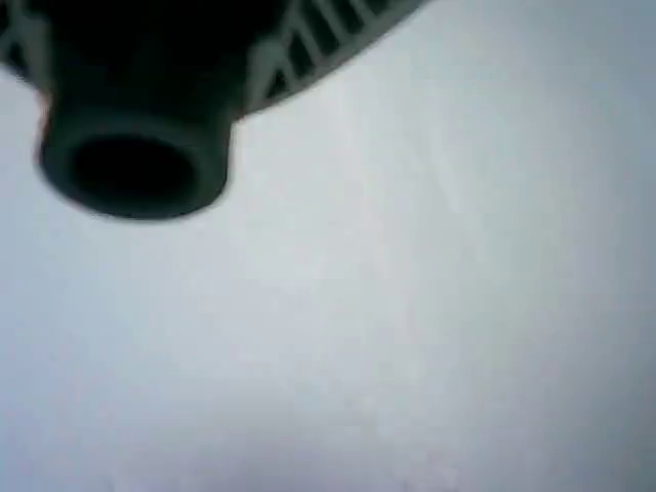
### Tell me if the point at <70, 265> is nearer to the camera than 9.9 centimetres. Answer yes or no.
No

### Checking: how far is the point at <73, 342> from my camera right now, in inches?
I'd say 9.4 inches.

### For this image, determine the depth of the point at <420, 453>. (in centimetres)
It's 26.2 centimetres away.

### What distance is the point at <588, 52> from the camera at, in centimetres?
About 17.2 centimetres.

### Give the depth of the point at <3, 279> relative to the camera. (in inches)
Roughly 8.9 inches.

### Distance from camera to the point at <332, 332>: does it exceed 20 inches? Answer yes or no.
No

